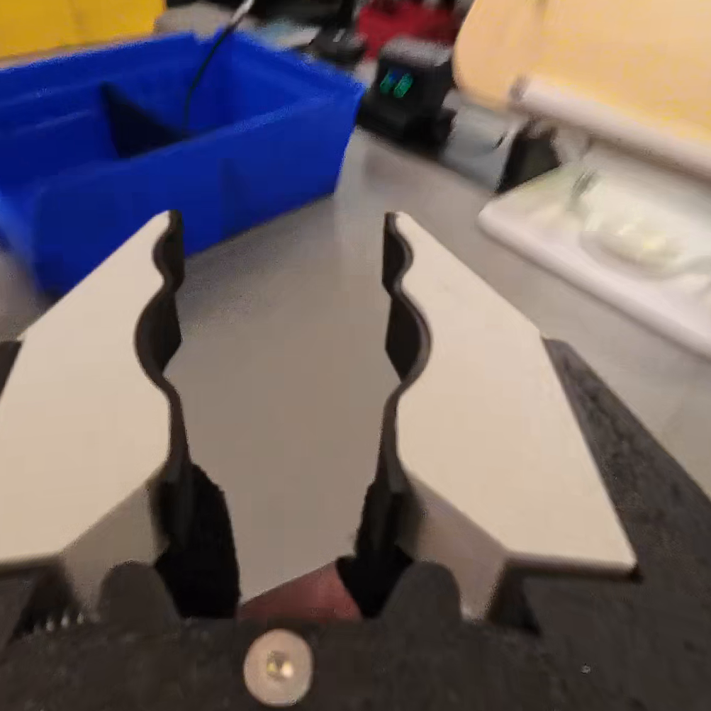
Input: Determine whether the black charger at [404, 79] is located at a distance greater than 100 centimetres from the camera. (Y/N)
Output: N.
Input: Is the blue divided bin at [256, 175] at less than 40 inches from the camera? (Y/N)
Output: Y.
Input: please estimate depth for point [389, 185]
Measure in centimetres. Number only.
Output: 54.8
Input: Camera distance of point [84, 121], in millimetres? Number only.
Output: 476
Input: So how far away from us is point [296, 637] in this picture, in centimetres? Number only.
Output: 5.6
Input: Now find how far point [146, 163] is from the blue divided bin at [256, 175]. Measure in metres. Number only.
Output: 0.104
